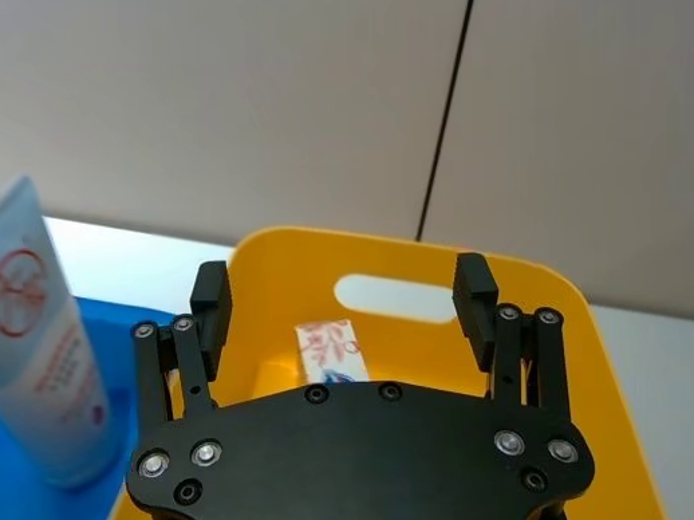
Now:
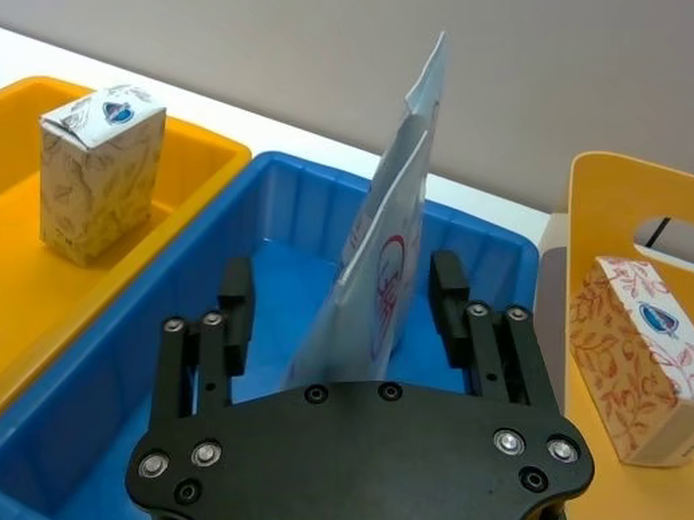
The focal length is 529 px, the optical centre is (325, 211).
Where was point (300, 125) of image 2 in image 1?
[49, 210]
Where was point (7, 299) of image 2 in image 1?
out of view
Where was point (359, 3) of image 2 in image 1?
[52, 91]
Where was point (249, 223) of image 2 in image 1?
out of view
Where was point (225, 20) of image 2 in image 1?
out of view
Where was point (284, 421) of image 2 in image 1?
on the gripper
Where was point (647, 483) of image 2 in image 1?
out of view
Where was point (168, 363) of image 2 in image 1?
on the gripper
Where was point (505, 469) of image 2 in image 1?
on the gripper
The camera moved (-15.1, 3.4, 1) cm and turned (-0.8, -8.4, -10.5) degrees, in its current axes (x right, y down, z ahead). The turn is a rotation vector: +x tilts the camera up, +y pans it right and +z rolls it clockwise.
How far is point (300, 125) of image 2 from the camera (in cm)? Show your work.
Same point in image 1: (49, 210)
Lens distortion: small
With the camera's turn undone = (49, 210) rotated by (0.8, 8.4, 10.5) degrees = (146, 162)
Disparity in x = 146 − 300 = -154 px
Pixels from centre = 146 − 325 = -179 px
Depth = (focal length × move right − pixels from centre × move ahead) / disparity = (529 × (-15.1) − (-179) × 1) / (-154) = (-7987.9 − (-179)) / (-154) = -7808.9 / (-154) = 50.7 cm
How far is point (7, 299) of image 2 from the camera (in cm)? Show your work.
Same point in image 1: out of view, so can't triangulate
Depth by eye ≈ 26.9 cm
